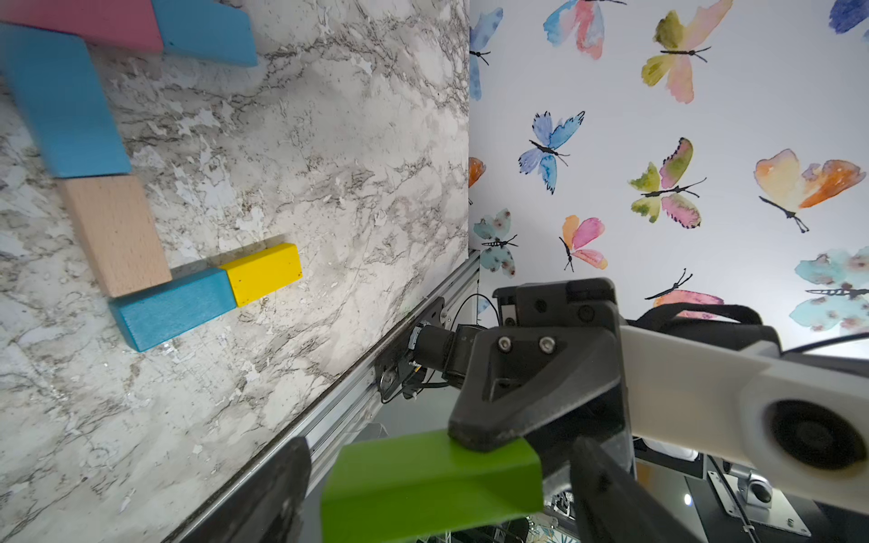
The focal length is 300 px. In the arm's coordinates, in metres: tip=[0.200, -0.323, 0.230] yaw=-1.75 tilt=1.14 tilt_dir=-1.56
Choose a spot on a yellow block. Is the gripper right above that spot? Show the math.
Yellow block: at (261, 273)
Spot straight below the gripper: (438, 449)
Error right in the picture ≈ 0.084 m, ignoring height (the point only appears left of the landing spot because of the viewpoint)
Error up in the picture ≈ 0.006 m
Picture right, in the arm's axes = (cos(yaw), sin(yaw)) = (cos(-1.75), sin(-1.75)) = (-0.178, -0.984)
Picture up, in the arm's axes = (-sin(yaw), cos(yaw)) = (0.984, -0.178)
Move = error right * picture right + error up * picture up = 0.084 * (-0.178, -0.984) + 0.006 * (0.984, -0.178) = (-0.009, -0.084) m
Target = tip + move = (0.200, -0.323) + (-0.009, -0.084) = (0.191, -0.407) m
Distance to move = sqrt((-0.009)^2 + (-0.084)^2) = 0.084 m
Lined up (within 0.02 m)? 0.084 >= 0.02, so no
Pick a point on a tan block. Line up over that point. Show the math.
Tan block: at (117, 235)
Spot straight below the gripper: (438, 449)
Error right in the picture ≈ 0.007 m, ignoring height (the point only appears left of the landing spot because of the viewpoint)
Error up in the picture ≈ 0.048 m
Picture right, in the arm's axes = (cos(yaw), sin(yaw)) = (cos(-1.75), sin(-1.75)) = (-0.178, -0.984)
Picture up, in the arm's axes = (-sin(yaw), cos(yaw)) = (0.984, -0.178)
Move = error right * picture right + error up * picture up = 0.007 * (-0.178, -0.984) + 0.048 * (0.984, -0.178) = (0.046, -0.015) m
Target = tip + move = (0.200, -0.323) + (0.046, -0.015) = (0.246, -0.338) m
Distance to move = sqrt(0.046^2 + (-0.015)^2) = 0.048 m
Lined up before moving (within 0.02 m)? 0.048 >= 0.02, so no
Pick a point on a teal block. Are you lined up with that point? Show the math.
Teal block: at (174, 308)
Spot straight below the gripper: (438, 449)
Error right in the picture ≈ 0.023 m, ignoring height (the point only appears left of the landing spot because of the viewpoint)
Error up in the picture ≈ 0.000 m
Picture right, in the arm's axes = (cos(yaw), sin(yaw)) = (cos(-1.75), sin(-1.75)) = (-0.178, -0.984)
Picture up, in the arm's axes = (-sin(yaw), cos(yaw)) = (0.984, -0.178)
Move = error right * picture right + error up * picture up = 0.023 * (-0.178, -0.984) + 0.000 * (0.984, -0.178) = (-0.004, -0.023) m
Target = tip + move = (0.200, -0.323) + (-0.004, -0.023) = (0.196, -0.346) m
Distance to move = sqrt((-0.004)^2 + (-0.023)^2) = 0.023 m
Lined up (within 0.02 m)? 0.023 >= 0.02, so no
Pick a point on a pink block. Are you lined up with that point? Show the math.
Pink block: at (80, 19)
Spot straight below the gripper: (438, 449)
Error right in the picture ≈ 0.015 m, ignoring height (the point only appears left of the landing spot because of the viewpoint)
Error up in the picture ≈ 0.144 m
Picture right, in the arm's axes = (cos(yaw), sin(yaw)) = (cos(-1.75), sin(-1.75)) = (-0.178, -0.984)
Picture up, in the arm's axes = (-sin(yaw), cos(yaw)) = (0.984, -0.178)
Move = error right * picture right + error up * picture up = 0.015 * (-0.178, -0.984) + 0.144 * (0.984, -0.178) = (0.139, -0.040) m
Target = tip + move = (0.200, -0.323) + (0.139, -0.040) = (0.339, -0.363) m
Distance to move = sqrt(0.139^2 + (-0.040)^2) = 0.145 m
Lined up (within 0.02 m)? 0.145 >= 0.02, so no
